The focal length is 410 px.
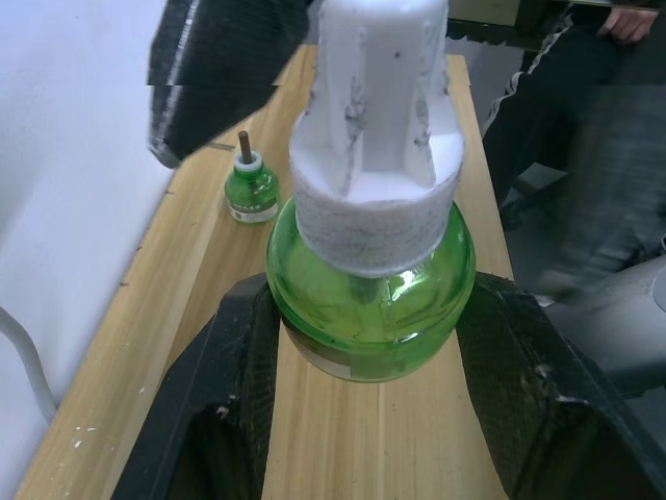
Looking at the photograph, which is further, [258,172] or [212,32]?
[258,172]

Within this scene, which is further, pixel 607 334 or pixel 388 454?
pixel 607 334

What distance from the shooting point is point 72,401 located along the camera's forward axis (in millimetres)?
242

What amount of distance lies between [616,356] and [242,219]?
321mm

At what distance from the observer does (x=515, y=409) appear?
0.066 metres

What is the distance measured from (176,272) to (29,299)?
0.333 feet

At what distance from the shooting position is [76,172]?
244 millimetres

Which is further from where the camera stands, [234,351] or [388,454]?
[388,454]

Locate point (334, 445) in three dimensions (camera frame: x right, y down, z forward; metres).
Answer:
(0.001, 0.111, 0.230)

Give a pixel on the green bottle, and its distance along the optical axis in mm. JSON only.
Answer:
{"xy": [369, 286], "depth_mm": 68}

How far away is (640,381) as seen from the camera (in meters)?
0.328

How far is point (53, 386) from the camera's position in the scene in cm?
23.6

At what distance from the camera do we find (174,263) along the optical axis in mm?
311

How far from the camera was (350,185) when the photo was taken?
55 mm

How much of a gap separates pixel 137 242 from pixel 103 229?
0.045 metres

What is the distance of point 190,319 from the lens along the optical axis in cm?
28.0

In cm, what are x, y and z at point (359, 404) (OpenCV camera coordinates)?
(1.6, 9.3, 24.4)

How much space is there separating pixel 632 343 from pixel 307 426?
0.262m
